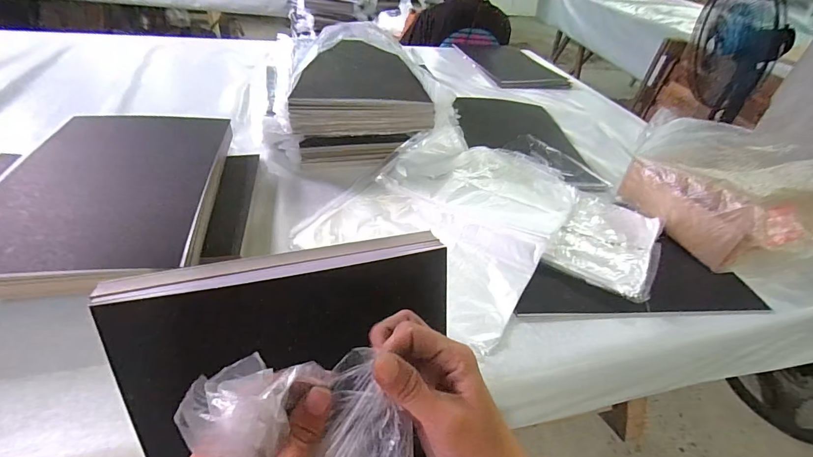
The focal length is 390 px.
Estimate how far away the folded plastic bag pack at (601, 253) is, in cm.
60.0
